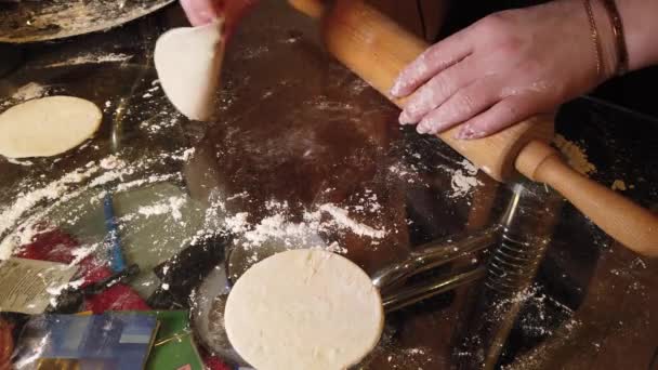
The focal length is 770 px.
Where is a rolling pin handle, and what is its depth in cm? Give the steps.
Pixel: (592, 199)
Edges: (522, 149), (657, 243)
Span in pixels = √((657 − 522)² + (243 − 149)²) = 165 px
Real span ≈ 10.5 cm
Depth = focal length × real span / span in pixels = 770 × 10.5 / 165 = 49.0 cm
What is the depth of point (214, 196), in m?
0.63
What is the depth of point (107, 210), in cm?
62.8
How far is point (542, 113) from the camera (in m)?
0.55
